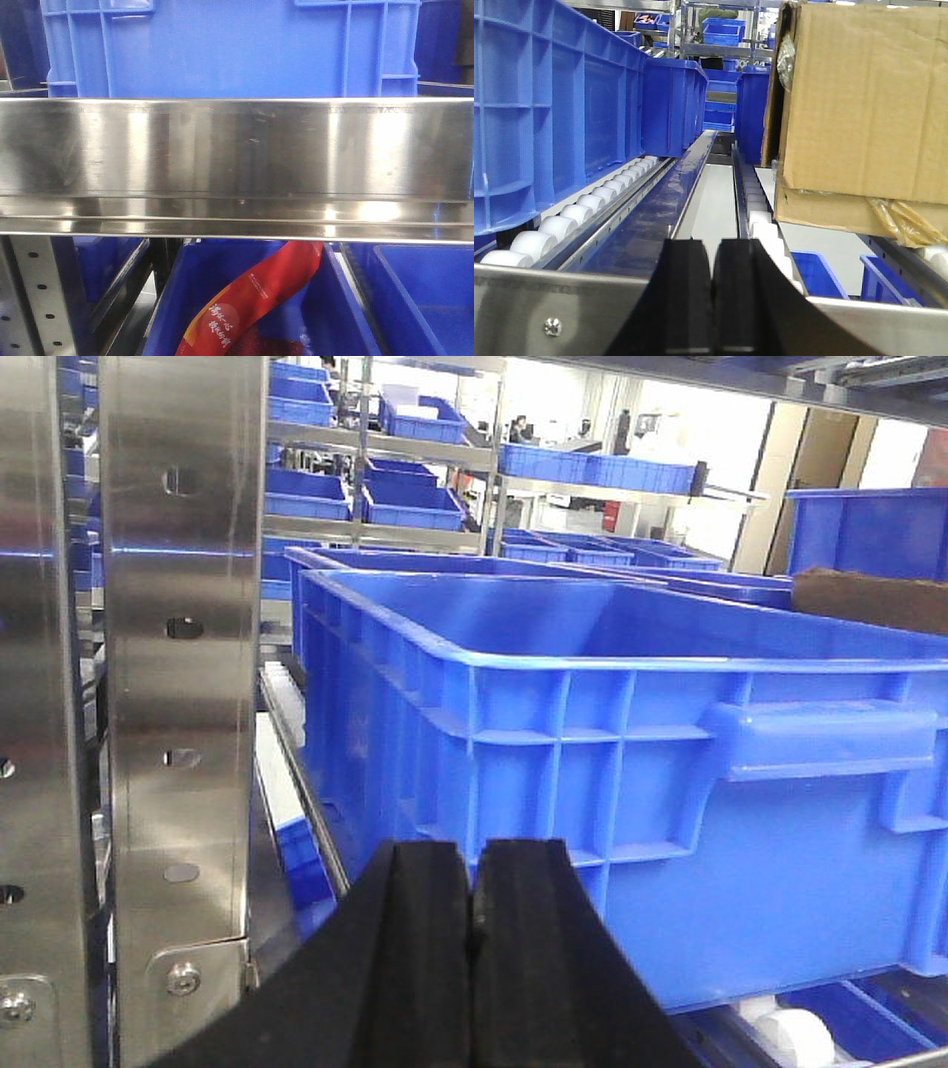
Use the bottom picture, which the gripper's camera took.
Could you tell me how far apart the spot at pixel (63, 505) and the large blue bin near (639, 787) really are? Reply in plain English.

The direct distance between the spot at pixel (63, 505) and the large blue bin near (639, 787) works out to 224 mm.

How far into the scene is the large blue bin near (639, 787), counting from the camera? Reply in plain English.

The distance between the camera and the large blue bin near (639, 787) comes out to 297 mm.

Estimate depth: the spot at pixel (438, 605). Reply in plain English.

The spot at pixel (438, 605) has a depth from the camera of 678 mm.

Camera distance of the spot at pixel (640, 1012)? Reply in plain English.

The spot at pixel (640, 1012) appears at a camera distance of 74 mm.

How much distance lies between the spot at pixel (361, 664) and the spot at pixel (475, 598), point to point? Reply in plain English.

The distance separating the spot at pixel (361, 664) and the spot at pixel (475, 598) is roughly 290 mm.

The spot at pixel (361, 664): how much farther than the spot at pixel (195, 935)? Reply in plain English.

From the camera, the spot at pixel (361, 664) is more distant than the spot at pixel (195, 935) by 141 mm.

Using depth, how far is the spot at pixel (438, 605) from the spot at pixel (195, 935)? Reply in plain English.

Taking depth into account, the spot at pixel (438, 605) and the spot at pixel (195, 935) are 439 mm apart.

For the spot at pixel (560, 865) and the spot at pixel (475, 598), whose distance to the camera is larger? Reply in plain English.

Checking the spot at pixel (560, 865) against the spot at pixel (475, 598), the farther from the camera turns out to be the spot at pixel (475, 598).

